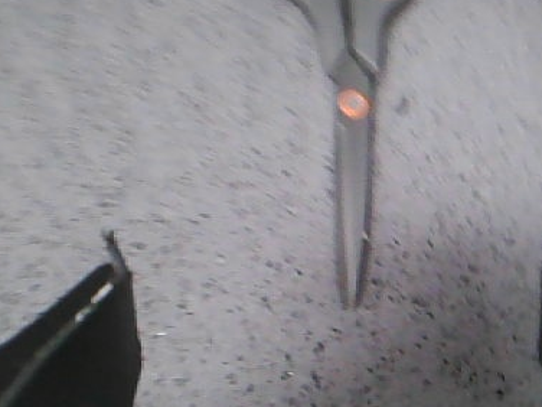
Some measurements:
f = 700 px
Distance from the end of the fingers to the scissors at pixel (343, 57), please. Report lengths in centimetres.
19.1 cm.
